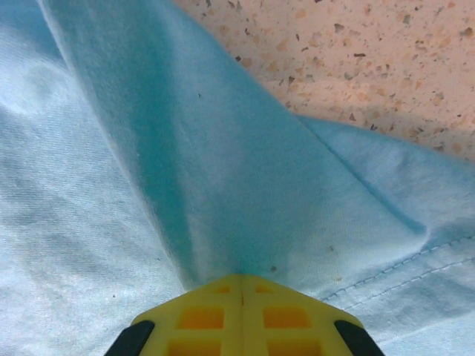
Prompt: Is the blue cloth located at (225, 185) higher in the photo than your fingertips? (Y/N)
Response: Y.

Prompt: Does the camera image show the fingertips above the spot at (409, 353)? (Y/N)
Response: Y.

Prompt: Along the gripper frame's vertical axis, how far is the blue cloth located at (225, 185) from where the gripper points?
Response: 3.3 centimetres up.

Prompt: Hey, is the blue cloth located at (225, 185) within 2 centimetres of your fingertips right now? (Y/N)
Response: N.

